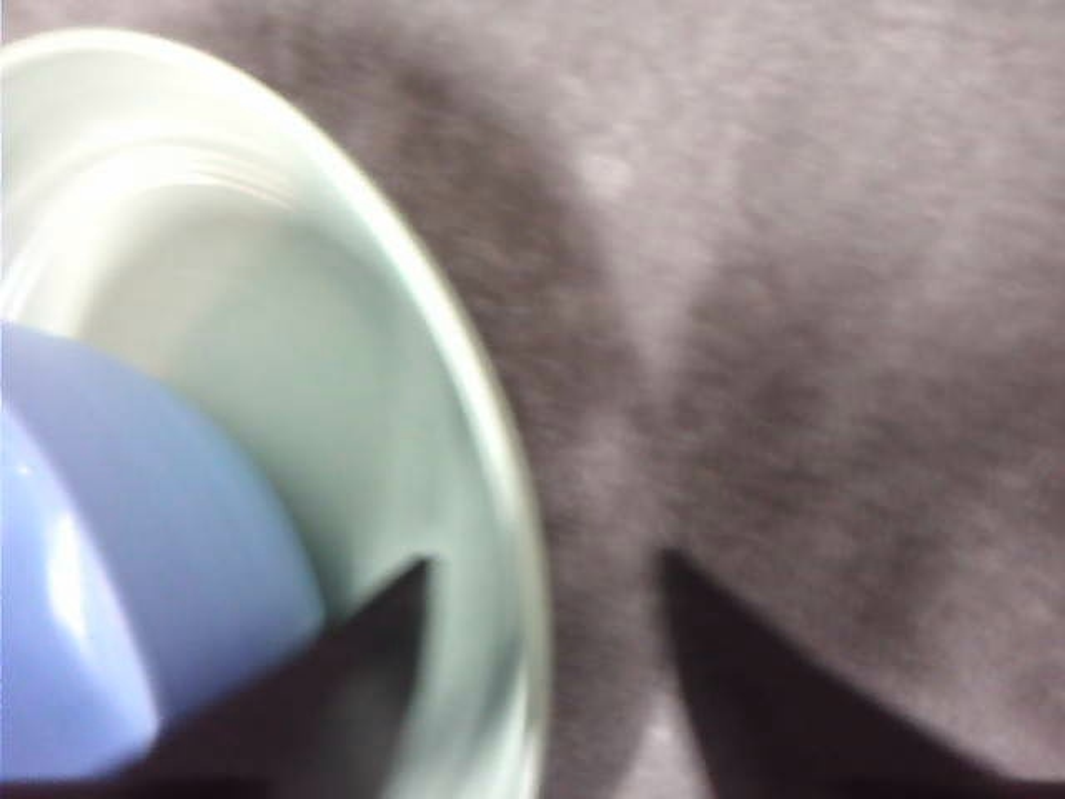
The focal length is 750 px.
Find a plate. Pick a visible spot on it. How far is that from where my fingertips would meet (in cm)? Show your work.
Where the fingertips would meet: pixel (551, 577), depth ≈ 12.3 cm
Plate: pixel (193, 233), depth ≈ 15.4 cm
Forward = object depth − fingertip depth = 15.4 − 12.3 = 3.1 cm
Right of the fingertips ≈ -7.3 cm
Down from the fingertips ≈ -6.3 cm
Total distance = √(forward² + right² + down²) = √(3.1² + (-7.3)² + (-6.3)²) = 10.1 cm
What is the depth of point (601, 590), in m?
0.124
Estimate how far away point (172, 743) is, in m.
0.072
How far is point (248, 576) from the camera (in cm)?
11.1
